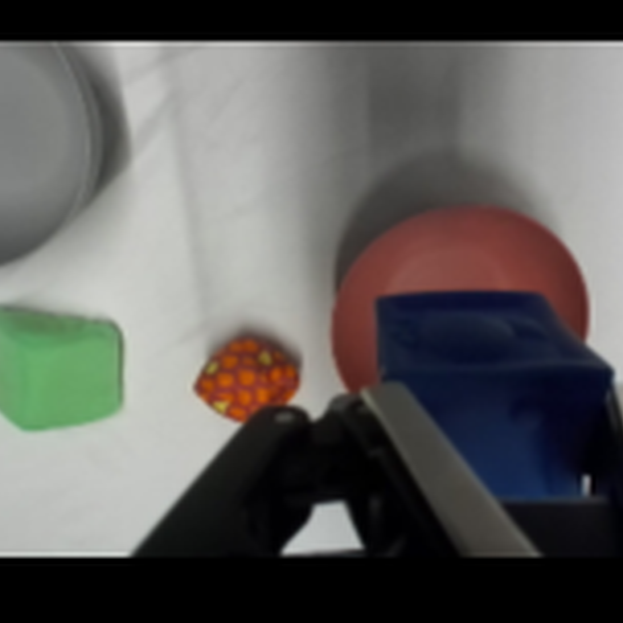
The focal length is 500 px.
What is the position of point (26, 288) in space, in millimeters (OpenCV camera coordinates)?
(-211, -17, 400)

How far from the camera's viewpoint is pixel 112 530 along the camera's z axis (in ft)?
1.55

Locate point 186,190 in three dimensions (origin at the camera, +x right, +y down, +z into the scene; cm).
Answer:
(-8.8, -8.7, 36.7)

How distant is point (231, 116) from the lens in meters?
0.35

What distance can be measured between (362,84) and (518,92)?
0.11 m

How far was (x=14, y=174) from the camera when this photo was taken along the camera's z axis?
370 mm

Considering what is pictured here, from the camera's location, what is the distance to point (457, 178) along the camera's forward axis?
0.35 m

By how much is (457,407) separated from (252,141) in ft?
0.94

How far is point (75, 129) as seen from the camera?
1.173 feet

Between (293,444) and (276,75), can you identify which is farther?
(276,75)

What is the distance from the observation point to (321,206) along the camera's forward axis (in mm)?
365

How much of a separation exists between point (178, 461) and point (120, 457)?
0.05m

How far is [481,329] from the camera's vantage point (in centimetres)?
13.0

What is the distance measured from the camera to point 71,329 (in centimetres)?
38.7

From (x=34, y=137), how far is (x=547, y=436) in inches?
14.88

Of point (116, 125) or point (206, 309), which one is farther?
point (206, 309)

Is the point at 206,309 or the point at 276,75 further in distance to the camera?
the point at 206,309

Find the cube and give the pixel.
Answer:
(489, 391)
